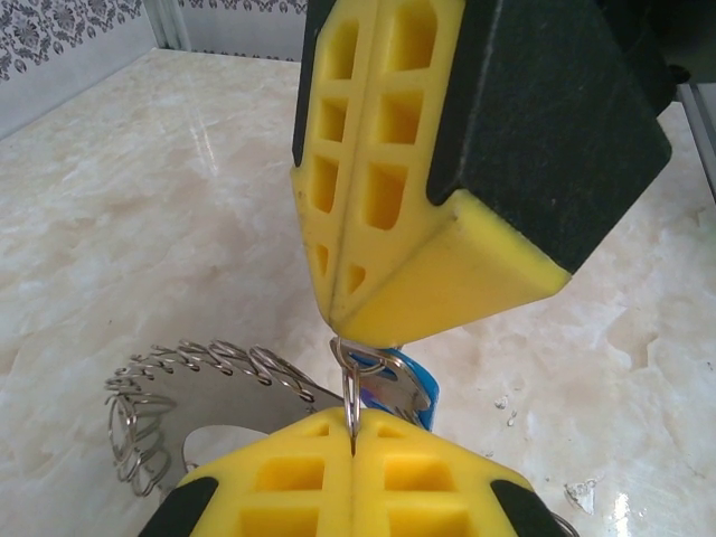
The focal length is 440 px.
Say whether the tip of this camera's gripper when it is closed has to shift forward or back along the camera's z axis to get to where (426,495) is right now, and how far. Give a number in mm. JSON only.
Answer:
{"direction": "back", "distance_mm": 33}

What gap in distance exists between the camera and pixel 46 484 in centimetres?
22.8

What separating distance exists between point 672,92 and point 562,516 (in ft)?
0.65

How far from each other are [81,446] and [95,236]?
0.19m

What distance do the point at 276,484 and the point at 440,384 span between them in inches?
7.74

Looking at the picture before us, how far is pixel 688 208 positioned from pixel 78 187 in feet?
1.76

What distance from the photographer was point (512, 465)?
0.733 feet

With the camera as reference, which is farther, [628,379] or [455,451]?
[628,379]

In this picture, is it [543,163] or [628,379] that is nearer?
[543,163]

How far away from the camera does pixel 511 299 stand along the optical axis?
0.248ft

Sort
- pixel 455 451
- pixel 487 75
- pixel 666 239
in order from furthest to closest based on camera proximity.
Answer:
1. pixel 666 239
2. pixel 455 451
3. pixel 487 75

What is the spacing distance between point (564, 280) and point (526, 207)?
0.02 metres

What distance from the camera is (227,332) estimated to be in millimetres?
291

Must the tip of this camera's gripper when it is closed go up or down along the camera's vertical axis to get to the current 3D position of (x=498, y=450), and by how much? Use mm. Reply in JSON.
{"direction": "down", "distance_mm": 59}

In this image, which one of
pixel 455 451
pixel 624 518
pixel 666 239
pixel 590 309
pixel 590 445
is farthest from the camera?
pixel 666 239

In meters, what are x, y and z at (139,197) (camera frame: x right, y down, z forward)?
(-0.193, -0.068, 0.401)

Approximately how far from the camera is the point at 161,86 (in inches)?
22.28

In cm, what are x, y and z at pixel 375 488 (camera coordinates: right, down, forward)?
(0.4, 3.1, 6.3)

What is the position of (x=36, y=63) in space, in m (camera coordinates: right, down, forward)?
(-0.391, -0.260, 0.542)

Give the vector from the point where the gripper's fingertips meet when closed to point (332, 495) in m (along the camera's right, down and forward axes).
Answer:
(-0.003, -0.003, -0.033)

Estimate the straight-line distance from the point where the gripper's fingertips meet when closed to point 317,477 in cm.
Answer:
2.2

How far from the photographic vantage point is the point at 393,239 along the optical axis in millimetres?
67

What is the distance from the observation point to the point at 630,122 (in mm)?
71

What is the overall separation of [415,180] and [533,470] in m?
0.21

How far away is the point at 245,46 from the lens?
0.70 metres

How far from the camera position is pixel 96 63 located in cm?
61.5

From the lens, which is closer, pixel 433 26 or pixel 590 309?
pixel 433 26
